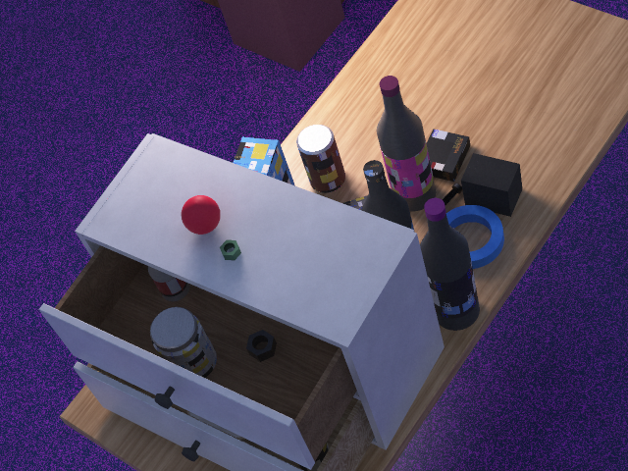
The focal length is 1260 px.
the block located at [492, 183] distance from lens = 2.1 meters
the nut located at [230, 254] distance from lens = 1.8 meters
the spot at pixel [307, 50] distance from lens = 3.3 meters
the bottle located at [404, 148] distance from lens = 2.0 meters
